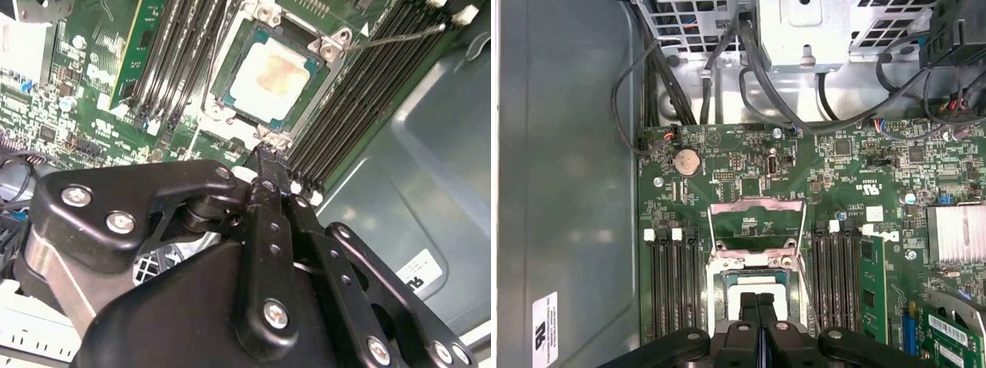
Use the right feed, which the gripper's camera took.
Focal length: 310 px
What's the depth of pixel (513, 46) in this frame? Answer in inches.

That's 4.2 in.

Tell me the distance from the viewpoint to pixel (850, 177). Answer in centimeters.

About 23.9 cm from the camera.

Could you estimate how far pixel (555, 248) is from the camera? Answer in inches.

It's roughly 5.3 in from the lens.

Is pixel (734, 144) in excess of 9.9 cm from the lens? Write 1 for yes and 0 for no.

1

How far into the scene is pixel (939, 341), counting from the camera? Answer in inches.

Close to 7.7 in.

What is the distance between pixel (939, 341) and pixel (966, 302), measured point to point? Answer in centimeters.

I'd say 3.6 cm.

